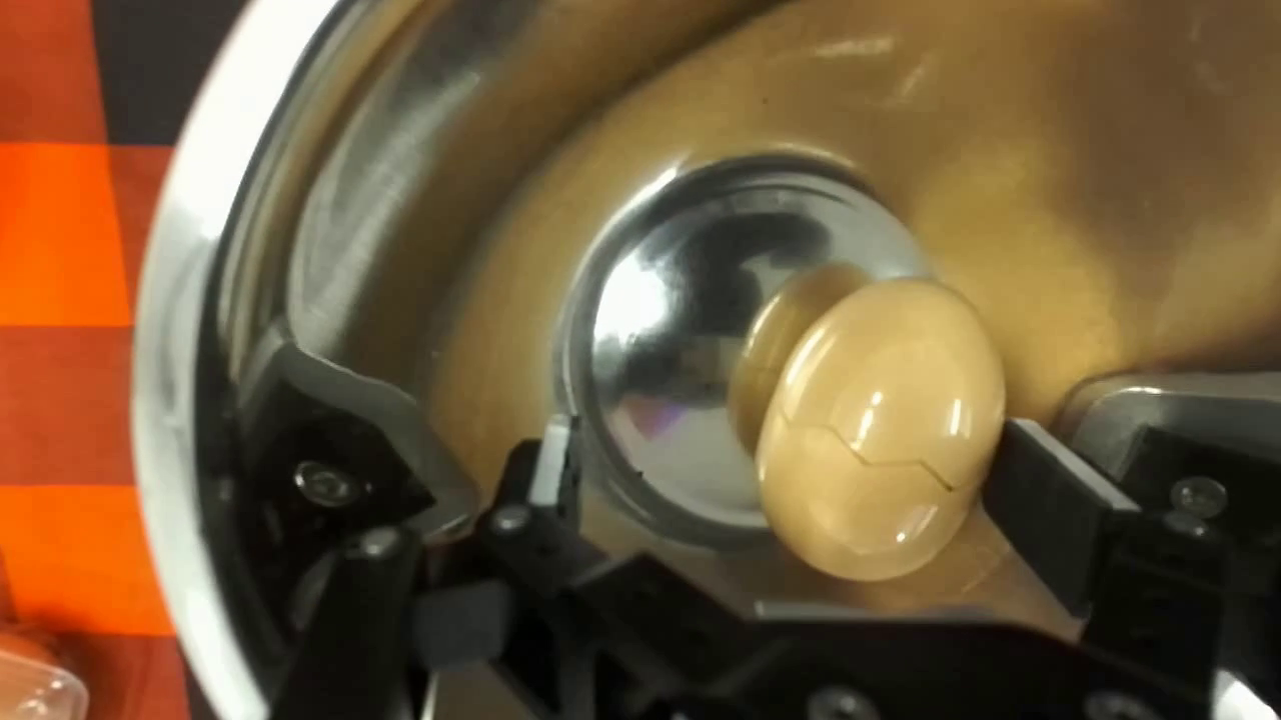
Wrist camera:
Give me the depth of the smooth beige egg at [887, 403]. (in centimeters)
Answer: 14 centimeters or so.
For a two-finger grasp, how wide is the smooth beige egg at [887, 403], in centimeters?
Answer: I'd estimate 5 centimeters.
